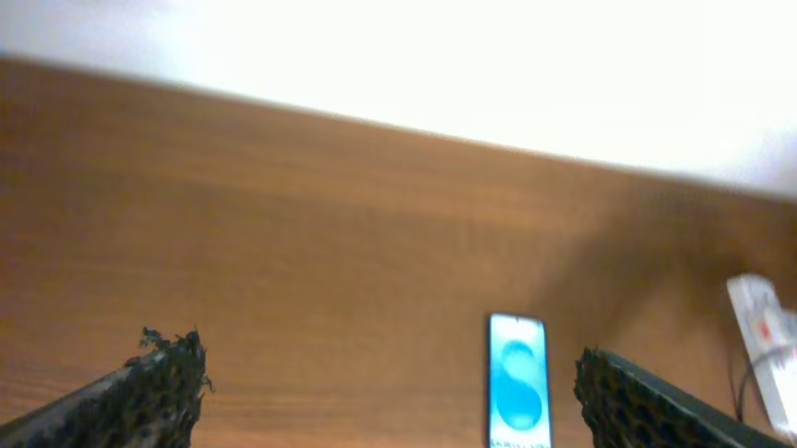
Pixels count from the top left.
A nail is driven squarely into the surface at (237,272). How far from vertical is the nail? approximately 0°
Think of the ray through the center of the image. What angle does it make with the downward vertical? approximately 28°
